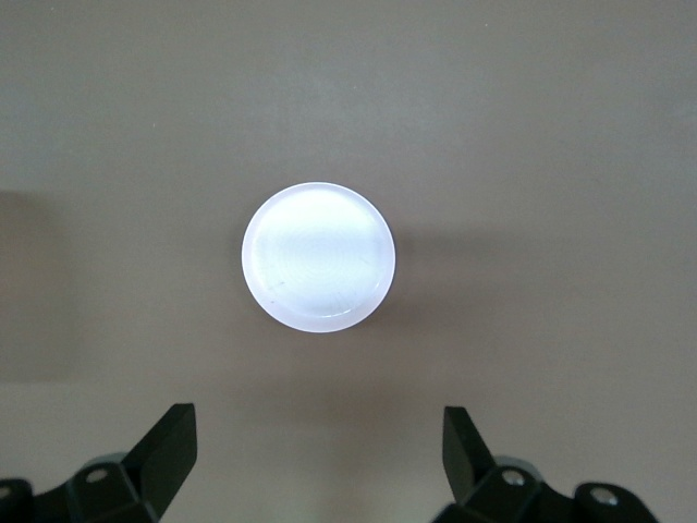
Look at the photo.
How far does the hand have to reach forward to get level with the plate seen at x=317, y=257 in cm?
36.4 centimetres
How big is the sideways gap from the hand to the plate, and which way in cm?
2.7 centimetres to the left
Figure out if the end effector must move up or down in its own image frame to point at the plate.
Up
